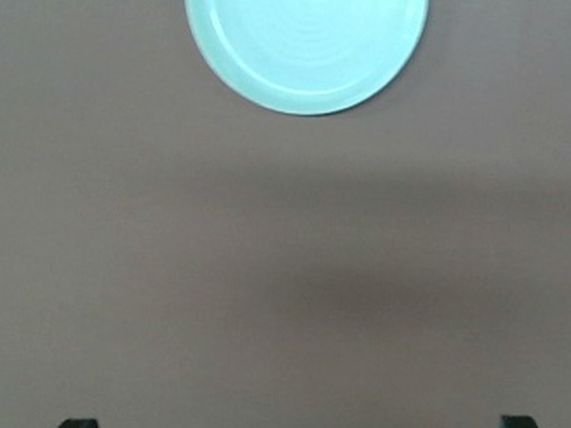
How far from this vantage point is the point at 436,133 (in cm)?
51.9

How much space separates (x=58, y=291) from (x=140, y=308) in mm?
78

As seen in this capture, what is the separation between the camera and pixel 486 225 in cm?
52.9

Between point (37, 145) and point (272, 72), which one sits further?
point (37, 145)

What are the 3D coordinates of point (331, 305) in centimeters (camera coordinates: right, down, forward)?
(4.0, 7.6, 57.3)

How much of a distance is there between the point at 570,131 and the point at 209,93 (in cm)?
28.6

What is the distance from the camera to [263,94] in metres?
0.536

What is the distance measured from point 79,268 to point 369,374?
0.271m

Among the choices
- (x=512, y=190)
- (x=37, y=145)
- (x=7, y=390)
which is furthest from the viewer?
(x=7, y=390)

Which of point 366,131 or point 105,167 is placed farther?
point 105,167

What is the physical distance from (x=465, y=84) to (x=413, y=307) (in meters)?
0.187

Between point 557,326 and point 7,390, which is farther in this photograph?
point 7,390

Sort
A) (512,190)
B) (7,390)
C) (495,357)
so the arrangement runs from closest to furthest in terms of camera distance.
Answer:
(512,190), (495,357), (7,390)

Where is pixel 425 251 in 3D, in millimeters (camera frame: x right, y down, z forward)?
(115, 30, 545)

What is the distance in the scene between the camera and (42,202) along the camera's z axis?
23.90 inches

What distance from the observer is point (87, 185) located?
59.3 centimetres

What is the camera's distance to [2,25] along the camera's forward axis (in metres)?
0.573

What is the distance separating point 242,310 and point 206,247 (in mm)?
63

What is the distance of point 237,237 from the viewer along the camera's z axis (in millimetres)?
576

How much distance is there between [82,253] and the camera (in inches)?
24.06

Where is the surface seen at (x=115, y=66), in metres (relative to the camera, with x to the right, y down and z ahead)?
(-0.139, -0.122, 0.562)

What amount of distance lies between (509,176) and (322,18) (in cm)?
19.1

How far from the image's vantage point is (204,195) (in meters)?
0.573
